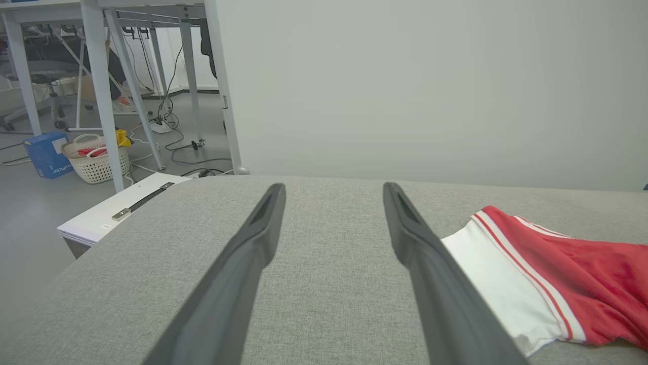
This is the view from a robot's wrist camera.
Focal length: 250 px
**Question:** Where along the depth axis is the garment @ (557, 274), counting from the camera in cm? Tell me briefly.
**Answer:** Around 24.0cm.

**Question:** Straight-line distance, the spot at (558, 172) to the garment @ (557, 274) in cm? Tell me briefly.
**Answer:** They're about 54.5cm apart.

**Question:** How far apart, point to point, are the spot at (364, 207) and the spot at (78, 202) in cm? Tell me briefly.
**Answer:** Around 125.2cm, point to point.

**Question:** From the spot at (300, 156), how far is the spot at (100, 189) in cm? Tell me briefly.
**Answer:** 101.4cm or so.

